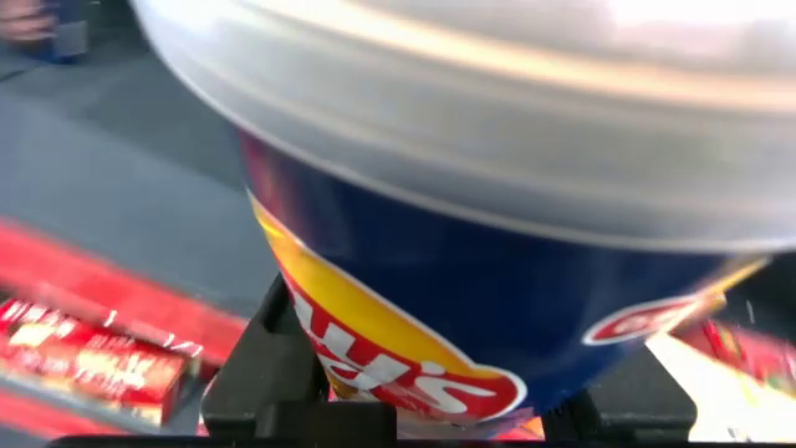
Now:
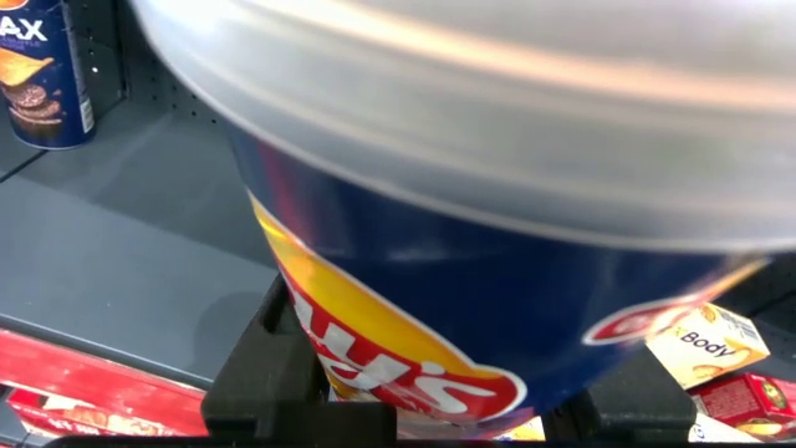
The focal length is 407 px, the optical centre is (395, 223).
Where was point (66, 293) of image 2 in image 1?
[41, 185]
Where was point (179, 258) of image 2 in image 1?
[158, 173]
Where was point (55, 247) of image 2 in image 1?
[35, 146]
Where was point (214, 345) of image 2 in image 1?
[182, 250]
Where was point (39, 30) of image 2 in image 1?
out of view
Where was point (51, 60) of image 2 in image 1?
out of view
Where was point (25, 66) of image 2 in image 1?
out of view
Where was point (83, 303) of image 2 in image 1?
[57, 196]
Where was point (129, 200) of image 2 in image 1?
[114, 119]
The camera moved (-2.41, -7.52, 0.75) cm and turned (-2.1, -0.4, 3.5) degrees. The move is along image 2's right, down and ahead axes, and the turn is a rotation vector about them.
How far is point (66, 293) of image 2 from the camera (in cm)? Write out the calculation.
Match in image 1: (41, 185)
Lens distortion: small
With the camera's turn undone = (41, 185) rotated by (2.1, 0.4, -3.5) degrees = (43, 192)
Parallax in y = 192 - 293 = -101 px
Pixels from centre = 192 - 223 = -31 px
Depth = (focal length * move down - pixels from centre * move ahead) / parallax = (407 * (-7.52) - (-31) * 0.75) / (-101) = (-3060.64 - (-23.25)) / (-101) = -3037.39 / (-101) = 30.1 cm
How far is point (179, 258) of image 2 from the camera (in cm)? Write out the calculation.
Match in image 1: (158, 173)
Lens distortion: small
With the camera's turn undone = (158, 173) rotated by (2.1, 0.4, -3.5) degrees = (158, 173)
Parallax in y = 173 - 258 = -85 px
Pixels from centre = 173 - 223 = -50 px
Depth = (focal length * move down - pixels from centre * move ahead) / parallax = (407 * (-7.52) - (-50) * 0.75) / (-85) = (-3060.64 - (-37.5)) / (-85) = -3023.14 / (-85) = 35.6 cm
